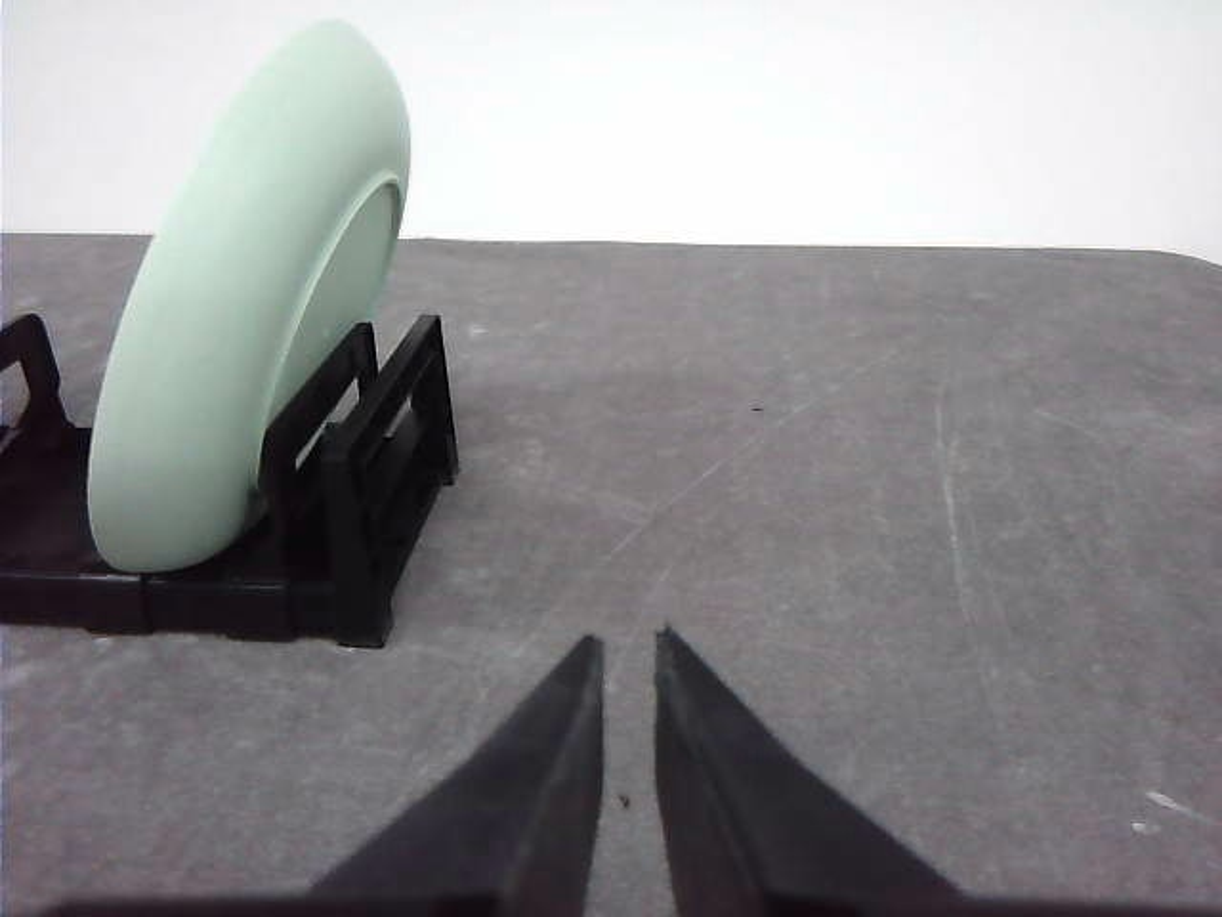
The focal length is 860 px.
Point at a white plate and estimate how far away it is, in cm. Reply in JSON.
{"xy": [270, 253], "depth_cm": 22.7}
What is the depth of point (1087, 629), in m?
0.312
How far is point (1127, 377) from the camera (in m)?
0.491
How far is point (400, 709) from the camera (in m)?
0.278
